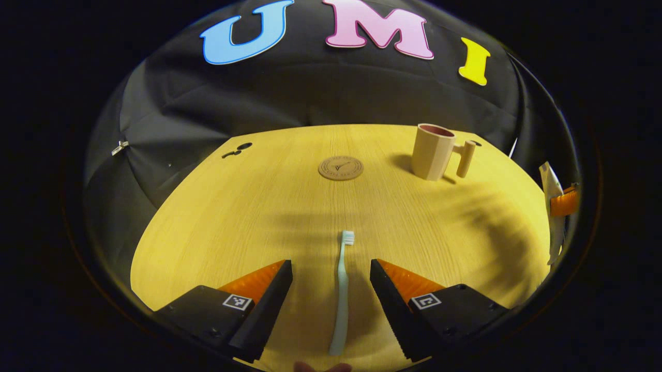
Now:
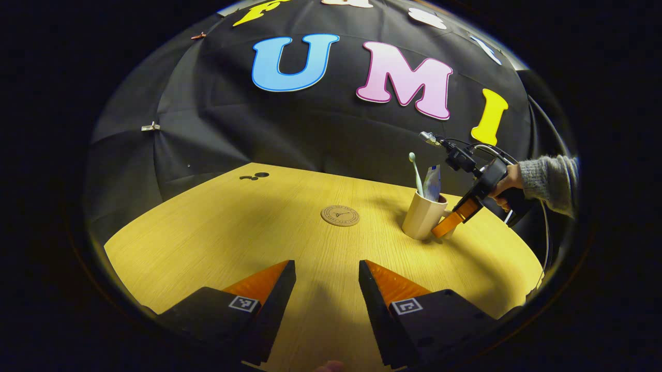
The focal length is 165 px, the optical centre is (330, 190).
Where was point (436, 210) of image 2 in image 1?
[446, 145]
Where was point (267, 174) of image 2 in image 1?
[250, 144]
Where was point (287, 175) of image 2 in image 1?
[271, 138]
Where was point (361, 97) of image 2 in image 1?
[333, 45]
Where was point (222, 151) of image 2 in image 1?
[197, 137]
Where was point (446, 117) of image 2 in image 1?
[430, 56]
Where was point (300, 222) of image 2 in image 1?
[299, 186]
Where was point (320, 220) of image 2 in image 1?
[320, 178]
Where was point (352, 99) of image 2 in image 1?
[323, 48]
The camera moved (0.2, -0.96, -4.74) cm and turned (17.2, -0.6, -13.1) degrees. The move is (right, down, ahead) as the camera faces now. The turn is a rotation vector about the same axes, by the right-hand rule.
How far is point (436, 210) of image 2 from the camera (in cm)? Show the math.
Match in image 1: (446, 145)
Lens distortion: too large to triangulate
Depth by eye ≈ 28.1 cm
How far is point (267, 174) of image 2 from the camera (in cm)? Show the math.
Match in image 1: (250, 144)
Lens distortion: too large to triangulate
Depth by eye ≈ 56.4 cm
